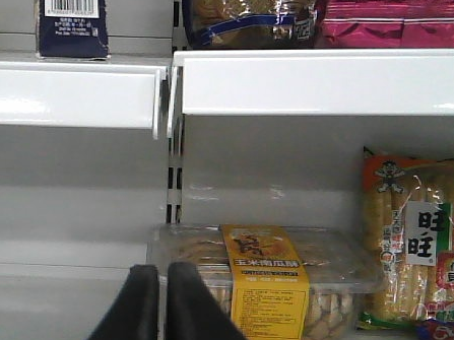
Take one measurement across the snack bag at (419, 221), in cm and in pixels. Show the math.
Real size ~ 18.0 cm
Opposite edges: (414, 322), (423, 159)
Apparent size = sqrt((423 - 414)**2 + (322 - 159)**2) = 163 px
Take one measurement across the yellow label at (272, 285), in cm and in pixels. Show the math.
Real size ~ 7.1 cm
Opposite edges: (233, 290), (308, 282)
Apparent size = sqrt((308 - 233)**2 + (290 - 282)**2) = 75 px
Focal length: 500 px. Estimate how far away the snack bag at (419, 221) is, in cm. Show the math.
Distance from the camera = focal length * real size / apparent size = 500 * 18.0 / 163 = 55.2 cm
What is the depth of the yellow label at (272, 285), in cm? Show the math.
Distance from the camera = focal length * real size / apparent size = 500 * 7.1 / 75 = 47.3 cm
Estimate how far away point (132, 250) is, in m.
0.655
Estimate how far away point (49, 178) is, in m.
0.637
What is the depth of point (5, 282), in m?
0.652
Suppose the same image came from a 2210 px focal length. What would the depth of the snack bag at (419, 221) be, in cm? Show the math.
Distance from the camera = focal length * real size / apparent size = 2210 * 18.0 / 163 = 244.0 cm
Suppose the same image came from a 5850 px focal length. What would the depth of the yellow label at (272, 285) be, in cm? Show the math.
Distance from the camera = focal length * real size / apparent size = 5850 * 7.1 / 75 = 553.8 cm
